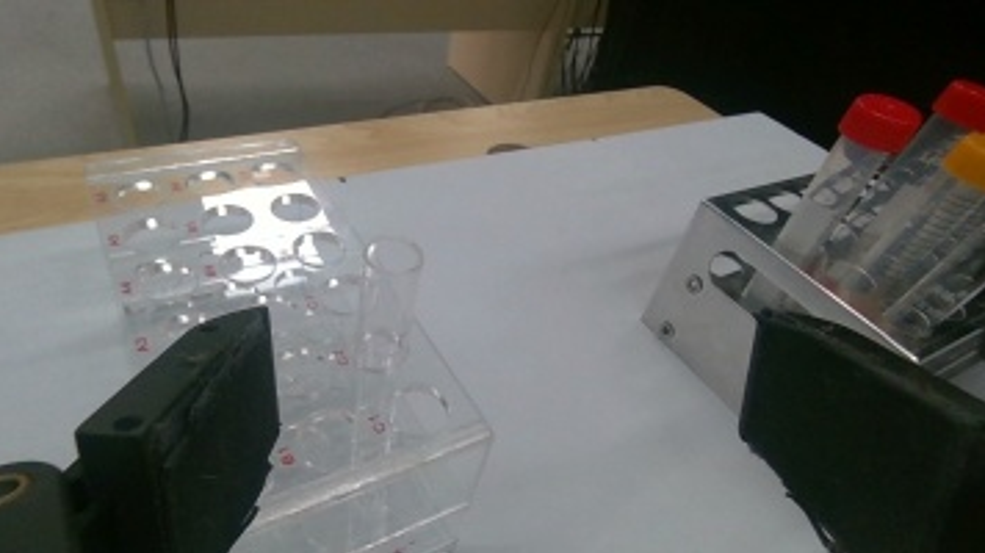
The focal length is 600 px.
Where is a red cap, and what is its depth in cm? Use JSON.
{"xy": [881, 117], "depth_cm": 19.6}
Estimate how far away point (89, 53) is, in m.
1.94
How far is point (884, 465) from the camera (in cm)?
7.1
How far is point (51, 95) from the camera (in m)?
1.72
